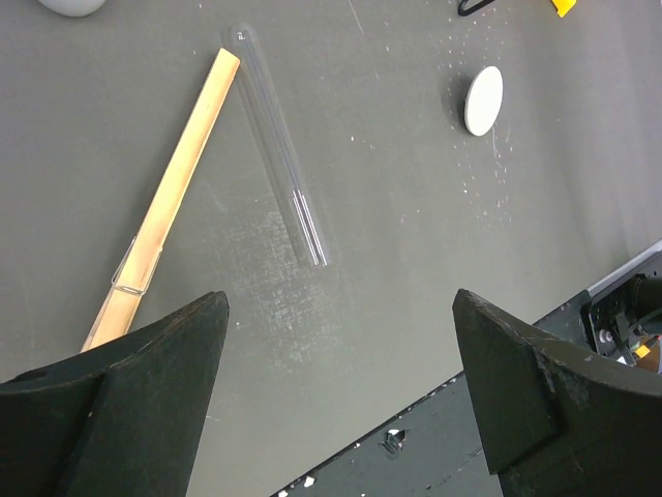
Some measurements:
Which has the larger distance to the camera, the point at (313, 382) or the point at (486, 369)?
The point at (313, 382).
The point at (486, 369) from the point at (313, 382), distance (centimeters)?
Around 15.6 cm.
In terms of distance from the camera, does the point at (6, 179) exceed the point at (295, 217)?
No.
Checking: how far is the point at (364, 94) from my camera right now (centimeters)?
Around 28.1 cm.
